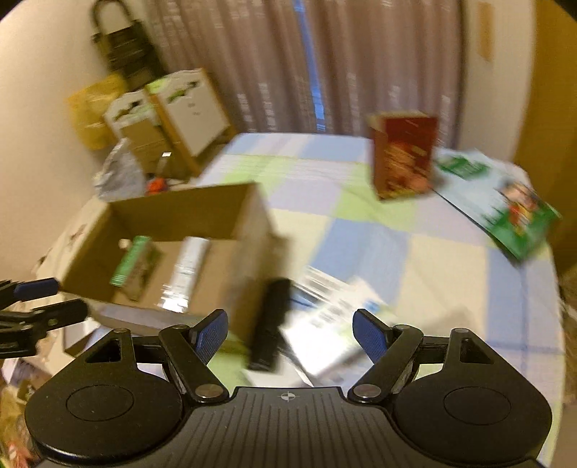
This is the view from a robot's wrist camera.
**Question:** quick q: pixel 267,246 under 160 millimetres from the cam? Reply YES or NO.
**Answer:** NO.

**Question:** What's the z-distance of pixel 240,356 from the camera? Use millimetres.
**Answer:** 351 millimetres.

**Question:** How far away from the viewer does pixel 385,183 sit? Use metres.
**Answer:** 0.442 metres.

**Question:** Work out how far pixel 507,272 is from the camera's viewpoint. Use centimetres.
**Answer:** 32.8 centimetres.

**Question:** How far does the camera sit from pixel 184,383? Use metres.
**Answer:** 0.059 metres.

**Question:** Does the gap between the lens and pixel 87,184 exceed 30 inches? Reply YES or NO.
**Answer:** YES.

